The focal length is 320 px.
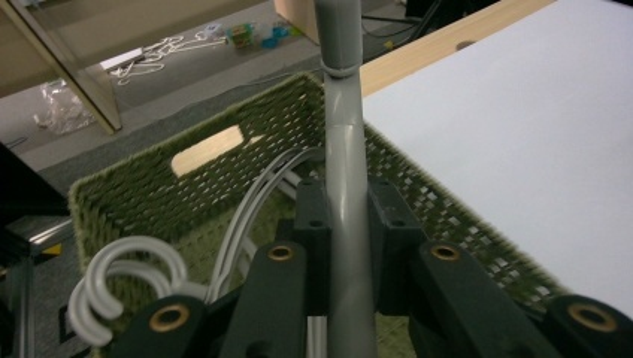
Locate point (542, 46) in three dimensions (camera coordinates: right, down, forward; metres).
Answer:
(0.366, -0.211, 0.514)

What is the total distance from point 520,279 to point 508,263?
0.01 m

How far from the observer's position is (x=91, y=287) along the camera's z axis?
21.0 cm

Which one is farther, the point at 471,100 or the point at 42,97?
the point at 42,97

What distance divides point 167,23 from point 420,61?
1280 mm

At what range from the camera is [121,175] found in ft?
0.98

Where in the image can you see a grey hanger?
[344, 157]

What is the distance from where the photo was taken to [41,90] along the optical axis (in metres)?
1.88

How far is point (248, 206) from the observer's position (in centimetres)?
31.7

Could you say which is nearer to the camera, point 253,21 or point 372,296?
point 372,296

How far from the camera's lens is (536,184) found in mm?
361

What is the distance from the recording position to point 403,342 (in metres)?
0.28

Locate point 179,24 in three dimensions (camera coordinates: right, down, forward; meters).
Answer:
(-0.603, -0.687, 1.433)

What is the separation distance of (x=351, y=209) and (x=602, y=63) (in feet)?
1.92

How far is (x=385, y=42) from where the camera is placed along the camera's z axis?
167.5cm

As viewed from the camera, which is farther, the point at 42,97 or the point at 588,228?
the point at 42,97

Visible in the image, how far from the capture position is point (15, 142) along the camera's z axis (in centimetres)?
159.6

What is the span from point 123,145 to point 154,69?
632mm
